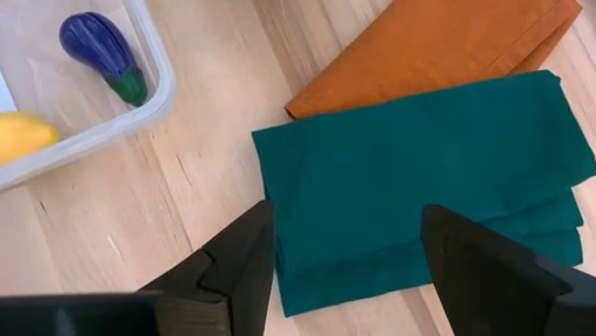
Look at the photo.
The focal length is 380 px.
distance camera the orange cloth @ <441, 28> The distance from the camera to the orange cloth @ <441, 28> is 292 mm.
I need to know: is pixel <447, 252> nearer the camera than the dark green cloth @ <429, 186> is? yes
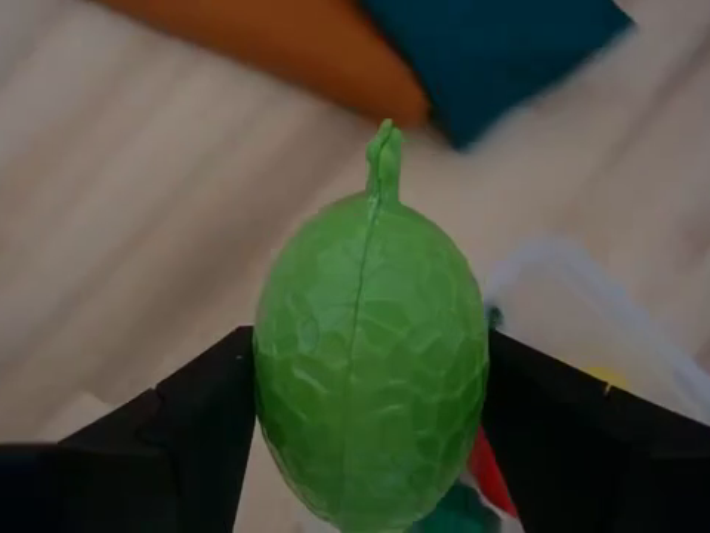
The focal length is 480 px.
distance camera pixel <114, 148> The distance from the camera to pixel <114, 148> is 222 mm.
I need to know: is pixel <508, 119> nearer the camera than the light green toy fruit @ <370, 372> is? no
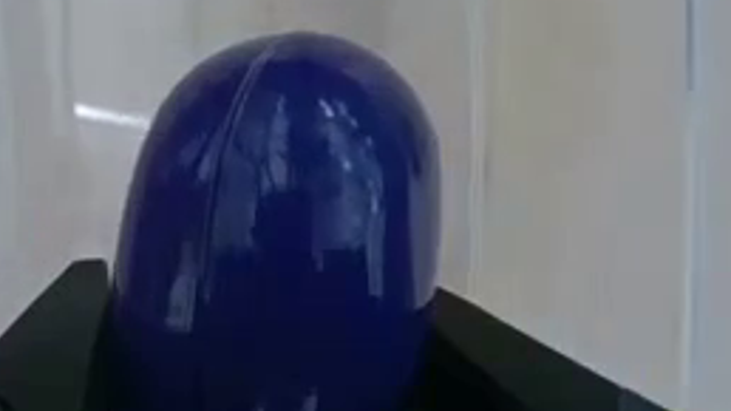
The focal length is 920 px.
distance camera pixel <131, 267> The distance from the camera to pixel <131, 267> is 86 mm.
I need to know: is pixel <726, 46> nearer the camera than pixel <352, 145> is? no
